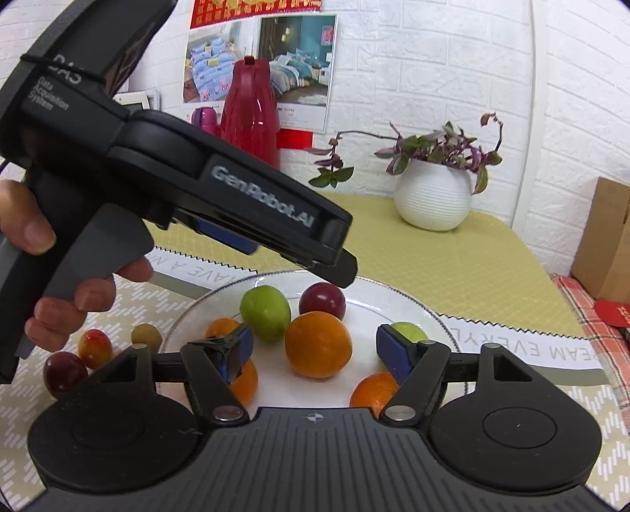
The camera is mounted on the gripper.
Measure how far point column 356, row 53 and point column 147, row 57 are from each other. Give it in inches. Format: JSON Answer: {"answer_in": 25.1}
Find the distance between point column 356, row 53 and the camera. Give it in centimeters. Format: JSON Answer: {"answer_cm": 50.8}
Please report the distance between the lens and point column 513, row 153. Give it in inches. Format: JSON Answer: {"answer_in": 19.5}
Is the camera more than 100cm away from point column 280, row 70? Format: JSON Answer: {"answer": false}
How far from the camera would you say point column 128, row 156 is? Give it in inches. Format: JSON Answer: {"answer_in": 2.4}
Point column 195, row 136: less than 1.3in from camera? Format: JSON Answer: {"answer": false}
